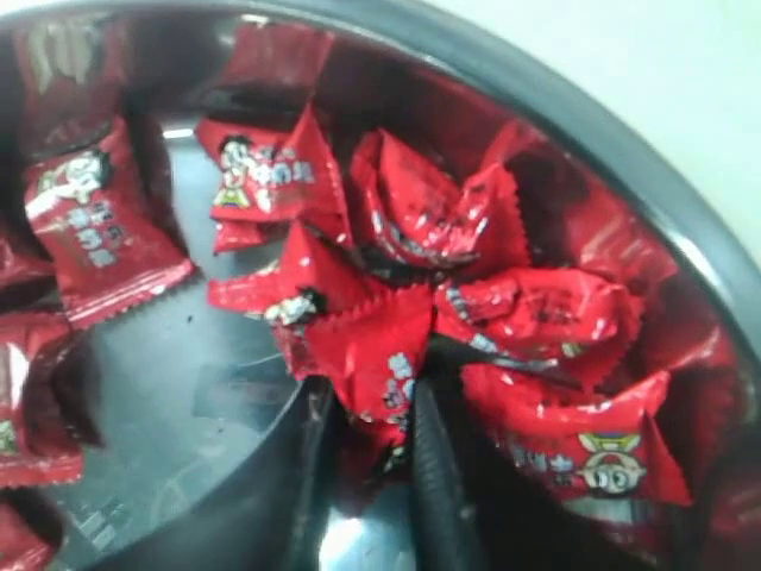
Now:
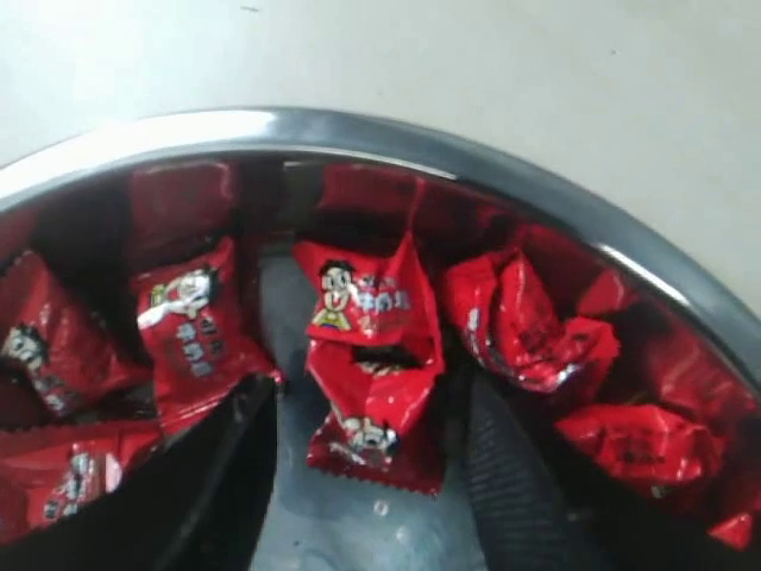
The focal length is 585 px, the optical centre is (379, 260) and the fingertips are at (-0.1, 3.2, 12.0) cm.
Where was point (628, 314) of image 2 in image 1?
[535, 167]
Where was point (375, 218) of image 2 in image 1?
[276, 89]
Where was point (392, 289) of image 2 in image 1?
[291, 160]
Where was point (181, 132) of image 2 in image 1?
out of view
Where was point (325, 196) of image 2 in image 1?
[224, 65]
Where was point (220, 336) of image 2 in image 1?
[116, 221]
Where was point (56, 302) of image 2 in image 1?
out of view
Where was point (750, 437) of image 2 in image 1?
[670, 301]
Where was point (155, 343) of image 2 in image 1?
[46, 231]
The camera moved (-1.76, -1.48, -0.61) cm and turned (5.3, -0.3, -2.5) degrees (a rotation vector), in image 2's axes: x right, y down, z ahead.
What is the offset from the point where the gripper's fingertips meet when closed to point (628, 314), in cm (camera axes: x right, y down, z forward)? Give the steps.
In image 1: (535, 167)
Lens distortion: small
Corrected for the turn = (535, 167) rotated by (-5.3, 0.3, 2.5) degrees = (539, 229)
Disparity in x = 539 − 628 = -89 px
Pixels from centre = 539 − 379 = 160 px
Depth = (focal length × move right − pixels from centre × move ahead) ÷ disparity = (585 × (-1.76) − 160 × (-0.61)) ÷ (-89) = (-1029.6 − (-97.6)) ÷ (-89) = -932 ÷ (-89) = 10.5 cm
Right of the camera = (x − centre x) × depth ÷ focal length = (628 − 379) × 10.5 ÷ 585 = 4.5 cm
Down from the camera = (y − centre y) × depth ÷ focal length = (314 − 260) × 10.5 ÷ 585 = 1.0 cm
Offset = (right, down, depth) − fingertips = (4.5, 1.0, 10.5) − (-0.1, 3.2, 12.0) = (4.6, -2.2, -1.5) cm
Would the fingertips close on that exact spot? no
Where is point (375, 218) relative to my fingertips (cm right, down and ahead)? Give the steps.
In image 1: (276, 89)
Lens distortion: small
Corrected for the turn = (276, 89) rotated by (-5.3, 0.3, 2.5) degrees = (288, 142)
Disparity in x = 288 − 375 = -87 px
Pixels from centre = 288 − 379 = -91 px
Depth = (focal length × move right − pixels from centre × move ahead) ÷ disparity = (585 × (-1.76) − (-91) × (-0.61)) ÷ (-87) = (-1029.6 − 55.51) ÷ (-87) = -1085.11 ÷ (-87) = 12.5 cm
Right of the camera = (x − centre x) × depth ÷ focal length = (375 − 379) × 12.5 ÷ 585 = -0.1 cm
Down from the camera = (y − centre y) × depth ÷ focal length = (218 − 260) × 12.5 ÷ 585 = -0.9 cm
Offset = (right, down, depth) − fingertips = (-0.1, -0.9, 12.5) − (-0.1, 3.2, 12.0) = (0.0, -4.1, 0.5) cm
Would the fingertips close on that exact spot? no
